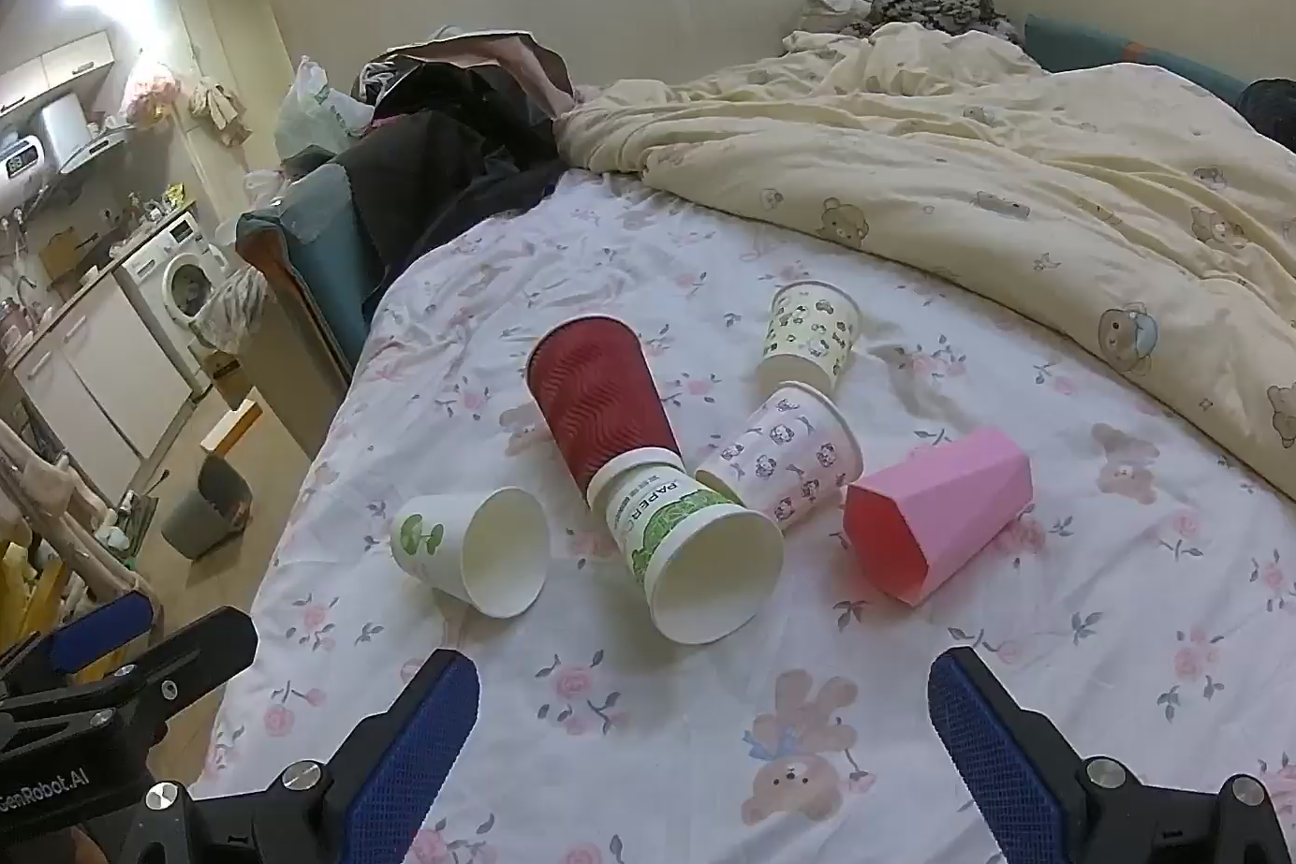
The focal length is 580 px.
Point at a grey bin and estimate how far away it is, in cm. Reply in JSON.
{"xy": [213, 510], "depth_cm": 110.3}
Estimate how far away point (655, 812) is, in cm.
22.9
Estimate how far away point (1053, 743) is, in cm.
7.1
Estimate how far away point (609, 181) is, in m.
0.810
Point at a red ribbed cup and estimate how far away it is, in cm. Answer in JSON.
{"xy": [593, 388], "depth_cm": 34.1}
